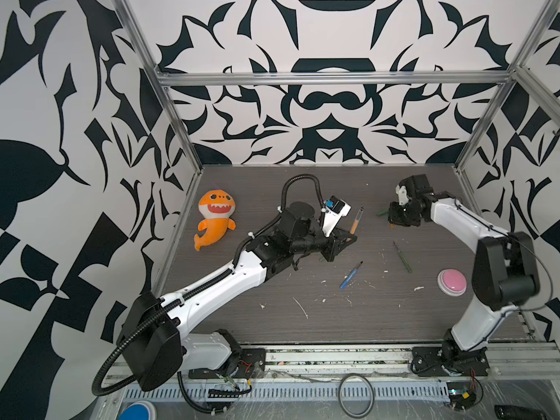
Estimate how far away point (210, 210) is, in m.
0.985
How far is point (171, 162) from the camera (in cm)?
109.6
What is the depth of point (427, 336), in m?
0.803
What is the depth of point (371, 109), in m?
1.093
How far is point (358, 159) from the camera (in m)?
1.275
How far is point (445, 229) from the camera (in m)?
0.650
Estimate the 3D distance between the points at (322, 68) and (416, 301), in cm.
83.3
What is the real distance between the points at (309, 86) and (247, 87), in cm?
22.4
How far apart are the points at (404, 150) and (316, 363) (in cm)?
90.0
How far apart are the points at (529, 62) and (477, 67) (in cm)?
14.9
